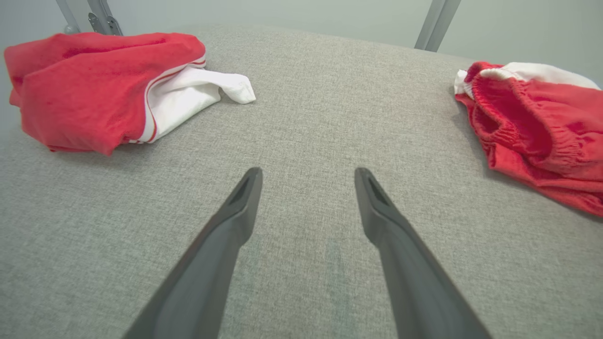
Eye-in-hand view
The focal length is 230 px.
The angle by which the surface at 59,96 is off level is 45 deg.
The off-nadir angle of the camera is 34 deg.
